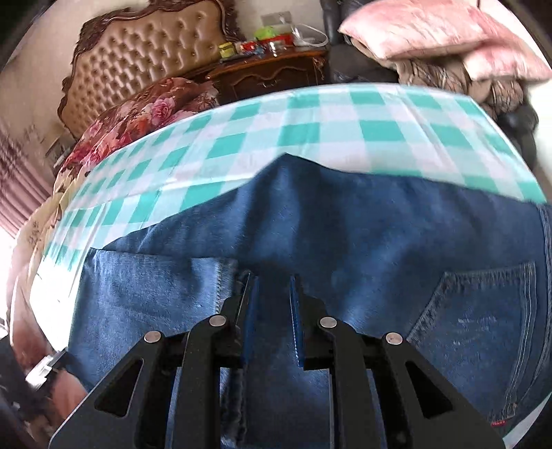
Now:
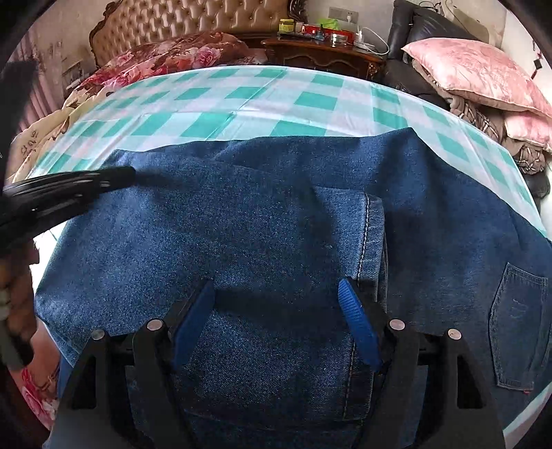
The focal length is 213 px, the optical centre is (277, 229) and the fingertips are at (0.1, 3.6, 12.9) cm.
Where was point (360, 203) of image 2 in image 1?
[215, 268]
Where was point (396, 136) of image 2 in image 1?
[265, 174]
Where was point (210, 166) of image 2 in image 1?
[133, 259]
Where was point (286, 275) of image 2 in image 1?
[176, 331]
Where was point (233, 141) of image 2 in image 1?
[150, 227]
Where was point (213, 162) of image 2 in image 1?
[134, 256]
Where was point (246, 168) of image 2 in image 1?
[150, 256]
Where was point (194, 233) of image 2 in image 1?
[131, 308]
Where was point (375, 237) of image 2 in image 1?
[224, 296]
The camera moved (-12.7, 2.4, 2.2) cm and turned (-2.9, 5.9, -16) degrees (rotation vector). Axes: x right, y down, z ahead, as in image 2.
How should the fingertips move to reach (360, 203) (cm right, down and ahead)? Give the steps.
In image 1: (215, 268)
Lens distortion: small
With the camera's turn undone = (215, 268) rotated by (2.9, -5.9, 16) degrees = (184, 236)
Parallax in x = 184 - 360 = -176 px
Pixels from centre = 184 - 277 = -93 px
Depth = (focal length * move right - pixels from centre * move ahead) / parallax = (213 * (-12.7) - (-93) * 2.2) / (-176) = (-2705.1 - (-204.6)) / (-176) = -2500.5 / (-176) = 14.2 cm
Right of the camera ~ 5.9 cm
Down from the camera ~ -1.8 cm
From the fingertips = (right, down, depth) - fingertips = (5.9, -1.8, 14.2) - (0.1, 3.6, 12.9) = (5.8, -5.4, 1.3) cm
Is that point where the fingertips would close? no
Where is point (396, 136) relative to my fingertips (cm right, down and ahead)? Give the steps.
In image 1: (265, 174)
Lens distortion: too large to triangulate
Estimated depth ~ 16.6 cm
Right of the camera ~ 11.3 cm
Down from the camera ~ -8.8 cm
From the fingertips = (right, down, depth) - fingertips = (11.3, -8.8, 16.6) - (0.1, 3.6, 12.9) = (11.2, -12.4, 3.7) cm
Is that point where the fingertips would close? no
